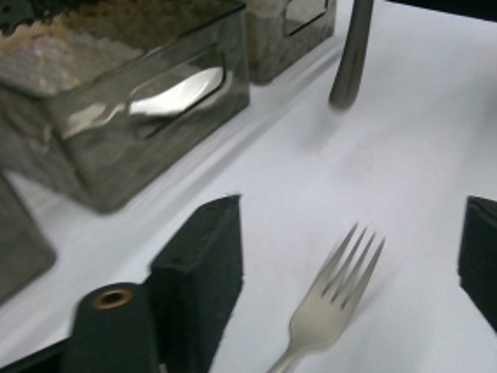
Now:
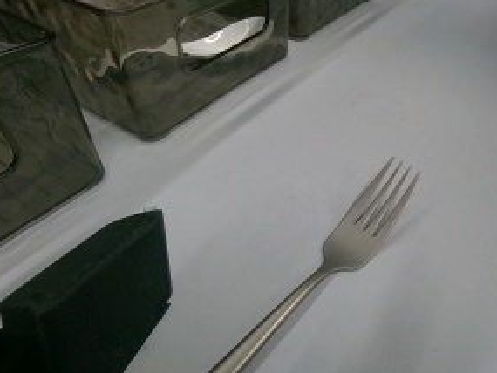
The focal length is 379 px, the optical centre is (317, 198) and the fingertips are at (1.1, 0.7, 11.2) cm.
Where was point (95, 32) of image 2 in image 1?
[32, 117]
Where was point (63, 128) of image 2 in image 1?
[3, 222]
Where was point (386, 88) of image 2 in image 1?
[352, 133]
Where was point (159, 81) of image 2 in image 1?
[110, 152]
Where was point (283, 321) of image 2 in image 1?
out of view
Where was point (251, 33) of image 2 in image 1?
[209, 90]
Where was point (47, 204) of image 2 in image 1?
out of view
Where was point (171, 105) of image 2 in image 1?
[127, 173]
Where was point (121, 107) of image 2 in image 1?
[71, 182]
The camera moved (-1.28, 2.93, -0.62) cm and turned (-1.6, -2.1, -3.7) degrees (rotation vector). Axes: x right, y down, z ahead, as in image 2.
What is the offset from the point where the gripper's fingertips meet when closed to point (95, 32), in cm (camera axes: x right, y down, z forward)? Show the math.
In image 1: (32, 117)
Lens distortion: small
With the camera's turn undone = (32, 117) rotated by (1.6, 2.1, 3.7) degrees = (57, 91)
Parallax in y = 91 - 32 = 59 px
Pixels from centre = 91 - 198 = -107 px
Depth = (focal length * move down - pixels from centre * move ahead) / parallax = (379 * 2.93 - (-107) * (-0.62)) / 59 = (1110.47 - 66.34) / 59 = 1044.13 / 59 = 17.7 cm
Right of the camera ≈ -10.6 cm
Down from the camera ≈ -7.8 cm
Offset = (right, down, depth) - fingertips = (-10.6, -7.8, 17.7) - (1.1, 0.7, 11.2) = (-11.7, -8.5, 6.5) cm
Between the fingers? no
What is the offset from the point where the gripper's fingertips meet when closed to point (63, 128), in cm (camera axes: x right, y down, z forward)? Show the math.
In image 1: (3, 222)
Lens distortion: small
With the camera's turn undone = (3, 222) rotated by (1.6, 2.1, 3.7) degrees = (25, 192)
Parallax in y = 192 - 128 = 64 px
Pixels from centre = 192 - 198 = -6 px
Depth = (focal length * move down - pixels from centre * move ahead) / parallax = (379 * 2.93 - (-6) * (-0.62)) / 64 = (1110.47 - 3.72) / 64 = 1106.75 / 64 = 17.3 cm
Right of the camera = (x - centre x) * depth / focal length = (63 - 317) * 17.3 / 379 = -11.6 cm
Down from the camera = (y - centre y) * depth / focal length = (128 - 198) * 17.3 / 379 = -3.2 cm
Offset = (right, down, depth) - fingertips = (-11.6, -3.2, 17.3) - (1.1, 0.7, 11.2) = (-12.7, -3.9, 6.1) cm
Between the fingers? no
